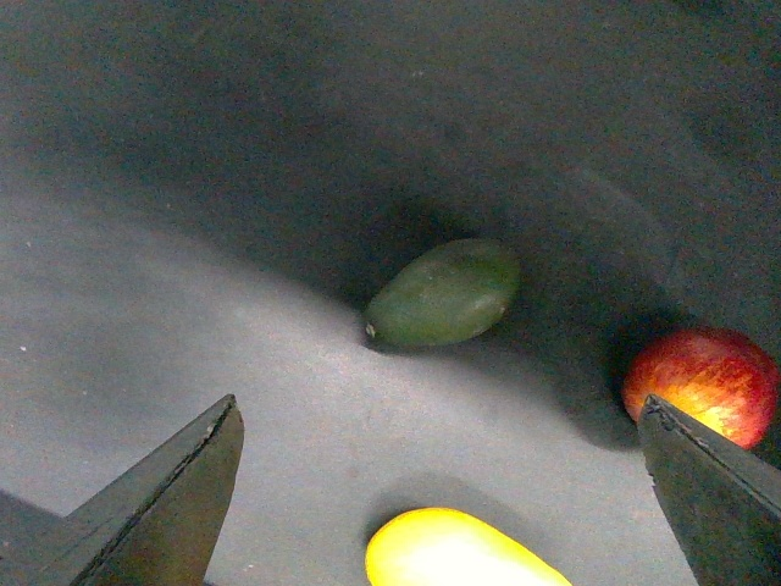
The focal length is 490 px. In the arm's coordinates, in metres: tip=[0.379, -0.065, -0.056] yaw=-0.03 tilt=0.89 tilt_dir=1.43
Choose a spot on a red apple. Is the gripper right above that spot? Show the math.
Red apple: at (701, 386)
Spot straight below the gripper: (355, 452)
Offset right in the image: about 0.183 m
Offset up in the image: about 0.036 m
Image right, in the arm's axes = (cos(yaw), sin(yaw)) = (cos(-0.03), sin(-0.03)) = (1.000, -0.030)
Image up, in the arm's axes = (-sin(yaw), cos(yaw)) = (0.030, 1.000)
Move = offset right * image right + offset up * image up = 0.183 * (1.000, -0.030) + 0.036 * (0.030, 1.000) = (0.184, 0.031) m
Target = tip + move = (0.379, -0.065) + (0.184, 0.031) = (0.563, -0.034) m
Length of the move = sqrt(0.184^2 + 0.031^2) = 0.187 m
Lined up (within 0.02 m)? 0.187 >= 0.02, so no
